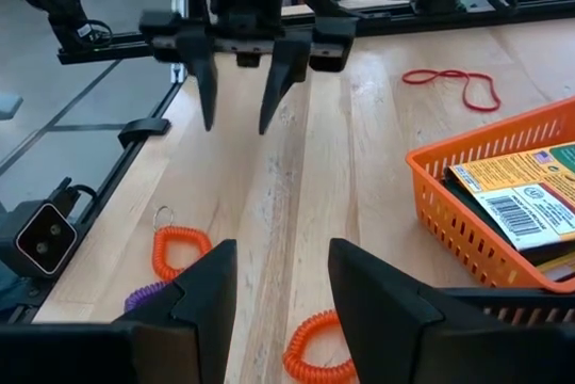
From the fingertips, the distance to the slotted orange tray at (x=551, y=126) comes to 27 cm.
